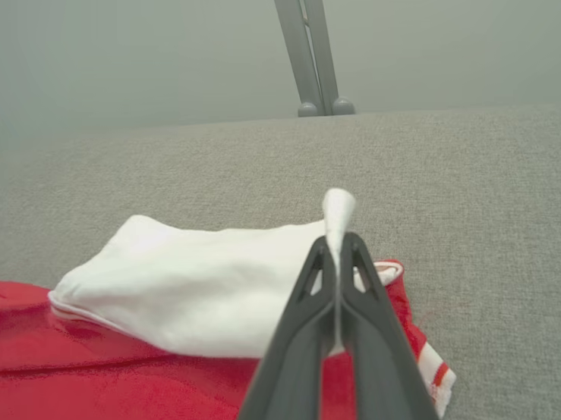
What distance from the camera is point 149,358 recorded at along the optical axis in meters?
0.197

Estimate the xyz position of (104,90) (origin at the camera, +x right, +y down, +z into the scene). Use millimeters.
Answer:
(-363, -249, 825)

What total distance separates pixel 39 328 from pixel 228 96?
1.941 feet

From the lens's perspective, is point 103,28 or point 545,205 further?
point 103,28

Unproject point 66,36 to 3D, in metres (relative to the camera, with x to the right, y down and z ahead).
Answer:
(-0.408, -0.333, 0.763)

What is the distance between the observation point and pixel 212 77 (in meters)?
0.725

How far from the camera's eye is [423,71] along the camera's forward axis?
0.593 m

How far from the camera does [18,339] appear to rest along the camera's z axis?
8.86 inches

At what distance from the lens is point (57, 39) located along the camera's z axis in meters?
0.772

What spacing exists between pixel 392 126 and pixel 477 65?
0.333 meters

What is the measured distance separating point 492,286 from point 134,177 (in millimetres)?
312

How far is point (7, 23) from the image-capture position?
0.781 meters

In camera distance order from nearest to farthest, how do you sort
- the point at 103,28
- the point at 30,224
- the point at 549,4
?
the point at 30,224
the point at 549,4
the point at 103,28

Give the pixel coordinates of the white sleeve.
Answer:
(203, 285)

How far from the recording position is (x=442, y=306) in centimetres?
18.3

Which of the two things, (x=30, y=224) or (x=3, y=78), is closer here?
(x=30, y=224)

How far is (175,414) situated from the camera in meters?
0.177

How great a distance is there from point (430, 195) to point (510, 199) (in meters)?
0.050
